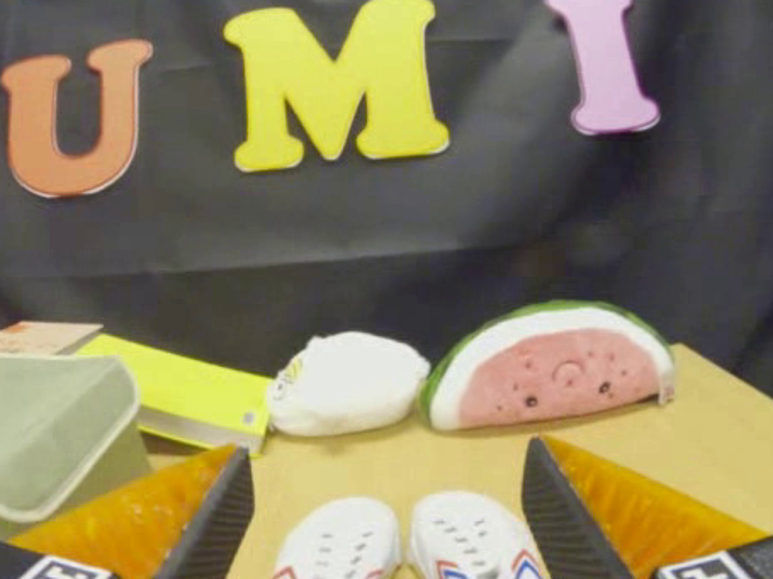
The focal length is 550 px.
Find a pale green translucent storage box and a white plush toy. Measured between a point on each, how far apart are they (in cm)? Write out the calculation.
Pale green translucent storage box: pixel (2, 435), depth ≈ 26.0 cm
White plush toy: pixel (349, 384), depth ≈ 57.3 cm
Gap across the image ≈ 21.0 cm
Depth gap = 57.3 − 26.0 = 31.3 cm
Distance = √(gap across the image² + depth gap²) = √(21.0² + 31.3²) = 37.7 cm
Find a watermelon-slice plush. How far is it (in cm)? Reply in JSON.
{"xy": [568, 359], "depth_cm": 55.7}
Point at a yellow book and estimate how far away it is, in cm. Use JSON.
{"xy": [206, 410], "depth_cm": 55.9}
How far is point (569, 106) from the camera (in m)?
0.841
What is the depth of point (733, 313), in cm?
86.4
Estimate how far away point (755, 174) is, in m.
0.828
